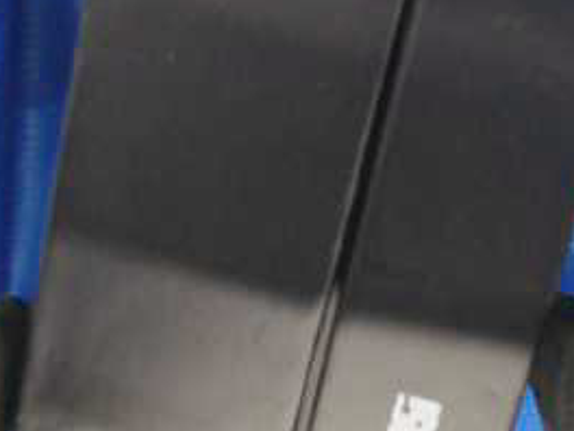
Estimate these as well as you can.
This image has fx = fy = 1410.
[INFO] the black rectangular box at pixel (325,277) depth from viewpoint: 0.143m.
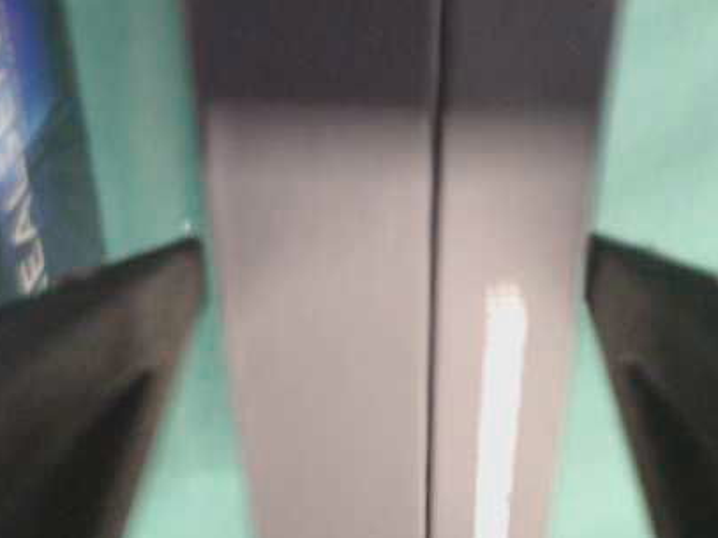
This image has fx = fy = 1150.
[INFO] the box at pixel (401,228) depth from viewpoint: 0.136m.
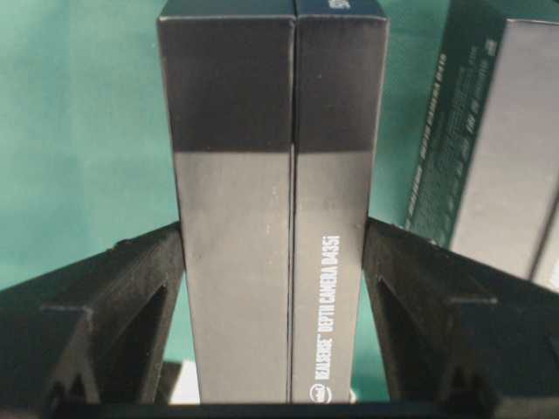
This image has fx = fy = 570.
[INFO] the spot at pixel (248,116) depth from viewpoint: 0.125m.
